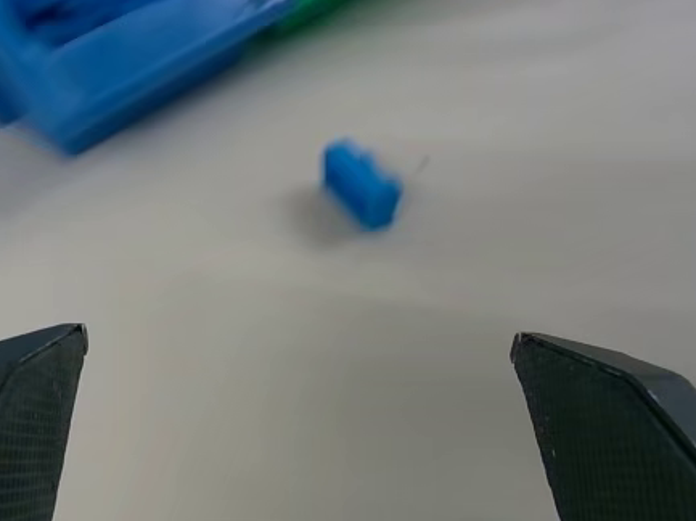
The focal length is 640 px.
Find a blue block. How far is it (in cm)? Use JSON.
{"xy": [364, 182], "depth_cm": 19.5}
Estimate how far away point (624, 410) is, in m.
0.072
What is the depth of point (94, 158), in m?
0.262
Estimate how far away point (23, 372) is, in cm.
7.6
